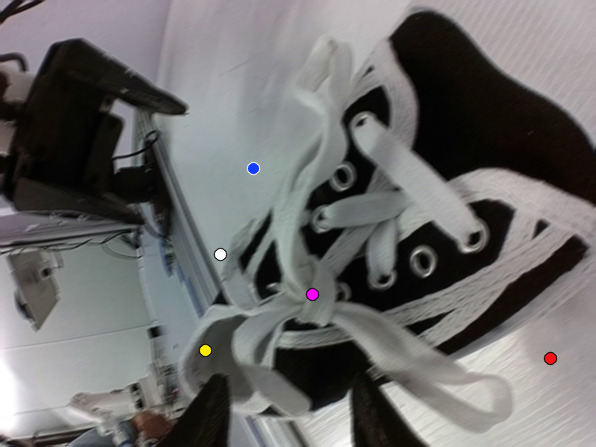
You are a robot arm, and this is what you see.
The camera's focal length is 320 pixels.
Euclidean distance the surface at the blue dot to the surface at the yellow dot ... 14 cm
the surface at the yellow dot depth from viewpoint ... 15 cm
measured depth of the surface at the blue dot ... 25 cm
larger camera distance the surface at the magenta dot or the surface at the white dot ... the surface at the white dot
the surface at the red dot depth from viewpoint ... 8 cm
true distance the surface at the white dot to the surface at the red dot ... 30 cm
